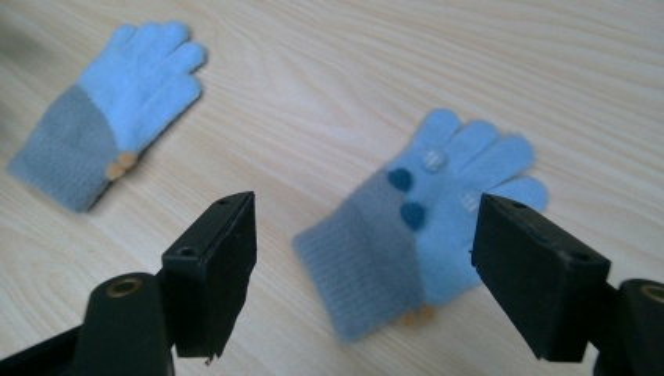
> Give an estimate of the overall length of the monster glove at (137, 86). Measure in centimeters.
Approx. 13.2 centimetres.
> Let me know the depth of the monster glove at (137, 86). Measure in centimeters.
Approx. 21.4 centimetres.
